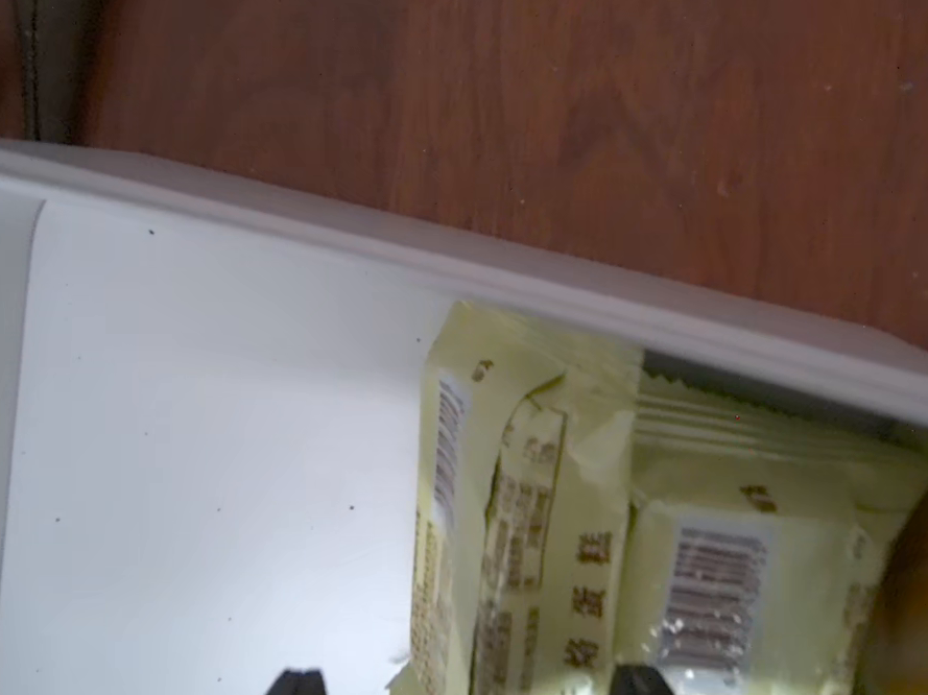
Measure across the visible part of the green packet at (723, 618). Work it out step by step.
Real size: about 3.6 cm
Opposite edges: (620, 587), (856, 659)
Apparent size = sqrt((856 - 620)^2 + (659 - 587)^2) = 247 px
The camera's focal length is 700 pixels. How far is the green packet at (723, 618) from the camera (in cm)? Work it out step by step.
Depth = focal length * real size / apparent size = 700 * 3.6 / 247 = 10.2 cm
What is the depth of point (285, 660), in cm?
15.2
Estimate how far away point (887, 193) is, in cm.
12.6
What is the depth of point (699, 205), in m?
0.131
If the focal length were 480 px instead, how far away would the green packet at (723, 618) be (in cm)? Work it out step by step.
Depth = focal length * real size / apparent size = 480 * 3.6 / 247 = 7.0 cm
